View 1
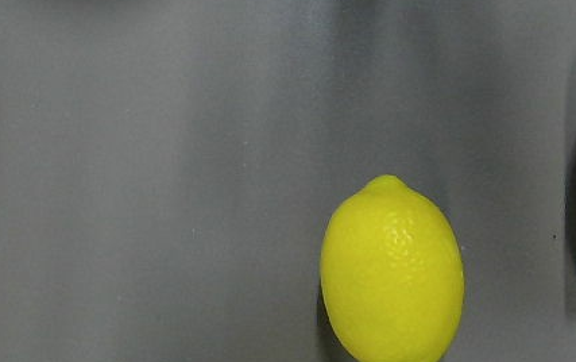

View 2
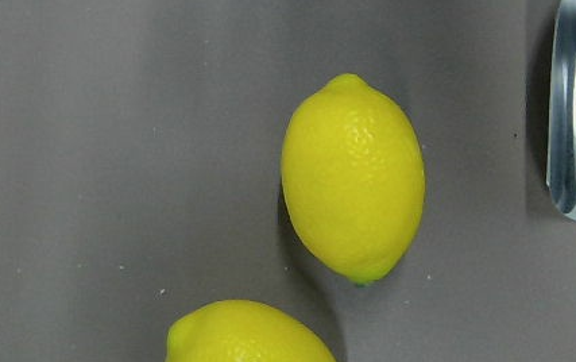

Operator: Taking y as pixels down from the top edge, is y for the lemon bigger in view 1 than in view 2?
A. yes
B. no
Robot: A.
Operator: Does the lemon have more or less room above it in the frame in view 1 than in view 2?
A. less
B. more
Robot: B.
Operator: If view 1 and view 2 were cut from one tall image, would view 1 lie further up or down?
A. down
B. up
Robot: B.
